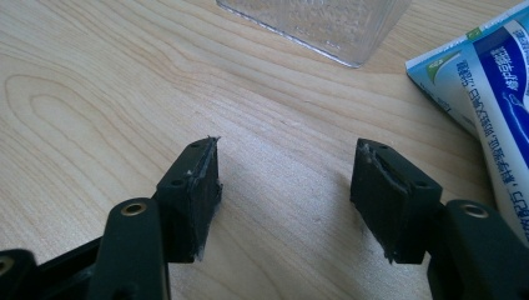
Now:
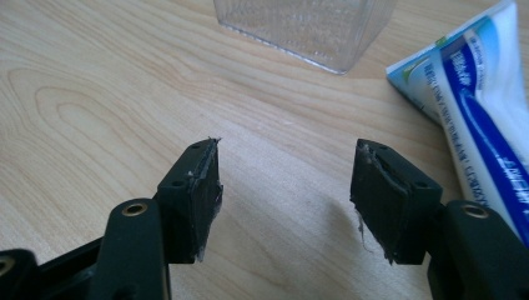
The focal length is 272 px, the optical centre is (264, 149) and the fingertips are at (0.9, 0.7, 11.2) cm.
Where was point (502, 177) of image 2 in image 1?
out of view
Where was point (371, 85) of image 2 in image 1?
[389, 81]
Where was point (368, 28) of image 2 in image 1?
[390, 15]
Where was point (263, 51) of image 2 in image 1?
[268, 39]
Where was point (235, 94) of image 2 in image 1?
[235, 88]
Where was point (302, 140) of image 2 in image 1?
[311, 145]
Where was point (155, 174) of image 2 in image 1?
[141, 182]
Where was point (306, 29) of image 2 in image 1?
[318, 14]
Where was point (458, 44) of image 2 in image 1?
[498, 38]
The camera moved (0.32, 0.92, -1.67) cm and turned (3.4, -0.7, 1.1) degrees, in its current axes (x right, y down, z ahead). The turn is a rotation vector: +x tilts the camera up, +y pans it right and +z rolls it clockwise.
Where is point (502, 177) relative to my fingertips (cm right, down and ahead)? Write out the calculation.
Match in image 1: out of view, so can't triangulate
Depth by eye ~ 8.3 cm
Right of the camera = (x - centre x) * depth / focal length = (502 - 264) * 8.3 / 272 = 7.3 cm
Down from the camera = (y - centre y) * depth / focal length = (177 - 149) * 8.3 / 272 = 0.9 cm
From the fingertips = (right, down, depth) - fingertips = (7.3, 0.9, 8.3) - (0.9, 0.7, 11.2) = (6.4, 0.2, -2.9) cm
Between the fingers? no
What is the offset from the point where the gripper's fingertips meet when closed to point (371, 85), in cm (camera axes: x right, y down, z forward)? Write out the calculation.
Match in image 1: (389, 81)
Lens distortion: small
Corrected for the turn = (389, 81) rotated by (-3.4, 0.7, -1.1) degrees = (390, 95)
Parallax in x = 390 - 371 = 19 px
Pixels from centre = 390 - 264 = 126 px
Depth = (focal length * move right - pixels from centre * move ahead) / parallax = (272 * 0.32 - 126 * (-1.67)) / 19 = (87.04 - (-210.42)) / 19 = 297.46 / 19 = 15.7 cm
Right of the camera = (x - centre x) * depth / focal length = (371 - 264) * 15.7 / 272 = 6.2 cm
Down from the camera = (y - centre y) * depth / focal length = (85 - 149) * 15.7 / 272 = -3.7 cm
From the fingertips = (right, down, depth) - fingertips = (6.2, -3.7, 15.7) - (0.9, 0.7, 11.2) = (5.3, -4.4, 4.5) cm
Between the fingers? no
